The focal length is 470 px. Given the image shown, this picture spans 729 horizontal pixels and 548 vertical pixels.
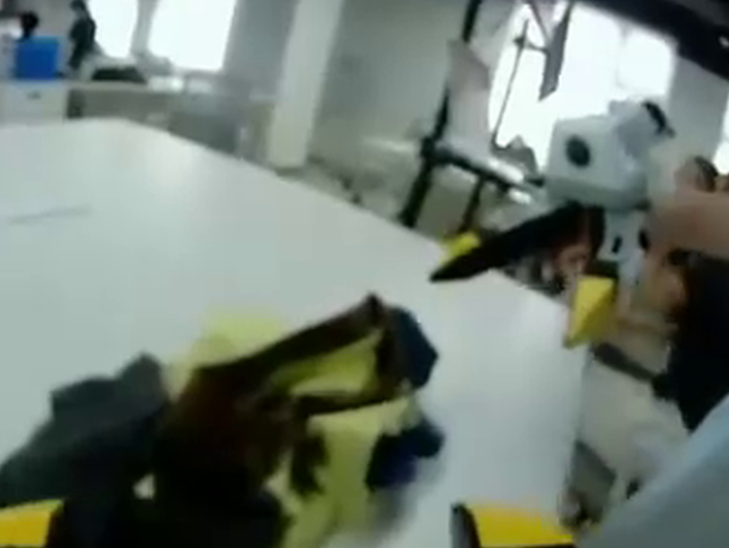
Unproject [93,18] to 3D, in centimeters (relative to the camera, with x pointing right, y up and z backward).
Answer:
(-256.3, 270.9, -369.4)

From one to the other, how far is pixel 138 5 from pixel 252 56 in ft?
7.18

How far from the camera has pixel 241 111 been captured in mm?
2912

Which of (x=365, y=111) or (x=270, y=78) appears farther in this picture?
(x=365, y=111)

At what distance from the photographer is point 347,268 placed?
0.56 meters

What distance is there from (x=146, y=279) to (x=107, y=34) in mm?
6164

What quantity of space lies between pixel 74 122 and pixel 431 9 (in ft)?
15.18

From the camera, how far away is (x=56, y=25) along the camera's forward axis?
4150mm

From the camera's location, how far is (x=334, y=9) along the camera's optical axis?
4357 millimetres

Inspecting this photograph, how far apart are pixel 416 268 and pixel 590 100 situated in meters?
4.41

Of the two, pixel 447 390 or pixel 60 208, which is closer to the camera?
pixel 447 390

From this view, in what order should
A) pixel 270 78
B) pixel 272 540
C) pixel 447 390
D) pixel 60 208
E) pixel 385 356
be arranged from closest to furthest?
pixel 272 540
pixel 385 356
pixel 447 390
pixel 60 208
pixel 270 78

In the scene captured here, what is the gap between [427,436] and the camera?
9.99 inches

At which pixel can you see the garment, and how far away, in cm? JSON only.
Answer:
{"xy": [219, 456], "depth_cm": 16.5}

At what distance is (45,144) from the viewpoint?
0.71 metres

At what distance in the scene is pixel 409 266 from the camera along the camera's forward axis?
64.5 centimetres

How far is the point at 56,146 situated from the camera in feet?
2.33

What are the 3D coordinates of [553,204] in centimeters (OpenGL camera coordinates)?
(15.2, 5.6, -35.1)
